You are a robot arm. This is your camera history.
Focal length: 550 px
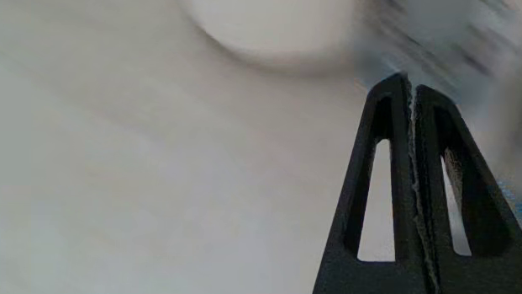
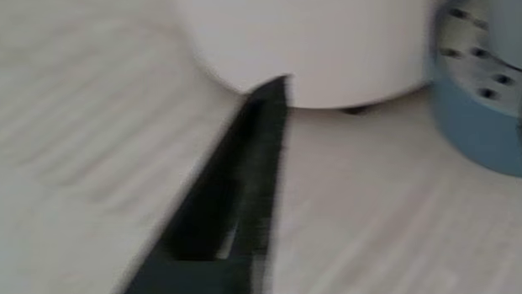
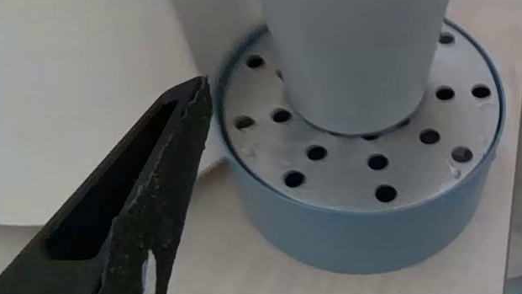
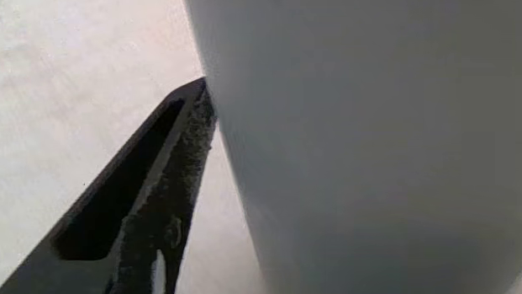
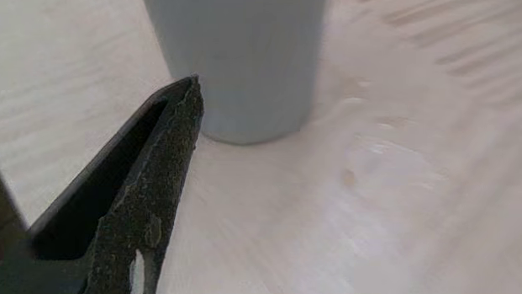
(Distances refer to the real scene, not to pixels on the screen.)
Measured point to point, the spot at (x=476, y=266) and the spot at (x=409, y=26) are 13.7 cm apart.
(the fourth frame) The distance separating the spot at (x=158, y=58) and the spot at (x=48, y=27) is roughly 4.7 cm.
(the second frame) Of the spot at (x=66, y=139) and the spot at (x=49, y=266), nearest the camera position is the spot at (x=49, y=266).
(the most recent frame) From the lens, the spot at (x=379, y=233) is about 20.4 cm away.
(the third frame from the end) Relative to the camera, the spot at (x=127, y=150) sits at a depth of 10.8 cm.
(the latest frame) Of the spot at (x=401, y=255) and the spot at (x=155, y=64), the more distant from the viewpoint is the spot at (x=155, y=64).
